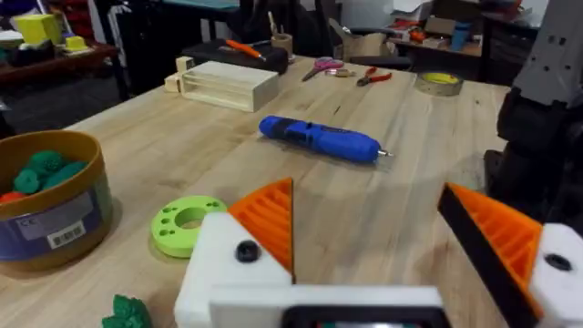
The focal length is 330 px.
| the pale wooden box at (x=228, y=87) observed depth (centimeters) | 69.3 |
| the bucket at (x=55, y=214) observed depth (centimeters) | 30.8 |
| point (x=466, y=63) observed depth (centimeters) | 190.0 |
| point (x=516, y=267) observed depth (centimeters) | 14.3 |
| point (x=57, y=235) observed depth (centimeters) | 31.9 |
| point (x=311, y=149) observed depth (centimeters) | 55.2 |
